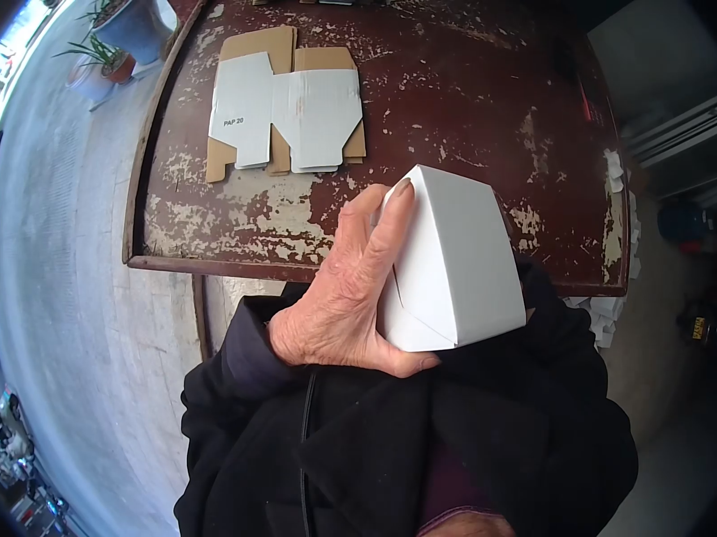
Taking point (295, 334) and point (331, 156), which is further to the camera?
point (331, 156)

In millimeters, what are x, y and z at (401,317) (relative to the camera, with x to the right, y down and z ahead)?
(30, 34, 188)

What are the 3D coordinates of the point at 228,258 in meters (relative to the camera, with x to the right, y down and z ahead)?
(-0.160, -0.012, 0.315)

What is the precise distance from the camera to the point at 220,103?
0.953 feet

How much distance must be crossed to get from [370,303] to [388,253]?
3.8cm

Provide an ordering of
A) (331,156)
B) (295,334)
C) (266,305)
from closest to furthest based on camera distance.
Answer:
(295,334) → (266,305) → (331,156)

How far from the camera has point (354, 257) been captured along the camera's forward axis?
0.646 ft

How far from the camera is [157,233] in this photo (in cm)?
30.3

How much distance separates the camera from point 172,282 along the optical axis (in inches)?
37.04

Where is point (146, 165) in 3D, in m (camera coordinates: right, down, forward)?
(-0.302, -0.147, 0.288)

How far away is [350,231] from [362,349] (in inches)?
3.34

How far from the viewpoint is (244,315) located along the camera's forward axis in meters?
0.227

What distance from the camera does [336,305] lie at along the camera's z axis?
190 millimetres

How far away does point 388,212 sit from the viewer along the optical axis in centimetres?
16.1

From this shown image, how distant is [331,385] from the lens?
21.3 cm

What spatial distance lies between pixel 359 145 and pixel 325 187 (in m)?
0.067

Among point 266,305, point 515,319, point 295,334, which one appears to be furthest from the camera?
point 266,305

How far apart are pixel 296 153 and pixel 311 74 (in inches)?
4.72

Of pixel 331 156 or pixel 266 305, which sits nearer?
pixel 266 305

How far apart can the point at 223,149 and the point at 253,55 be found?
0.157m

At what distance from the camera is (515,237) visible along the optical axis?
0.344 meters

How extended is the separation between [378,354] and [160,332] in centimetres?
138.1
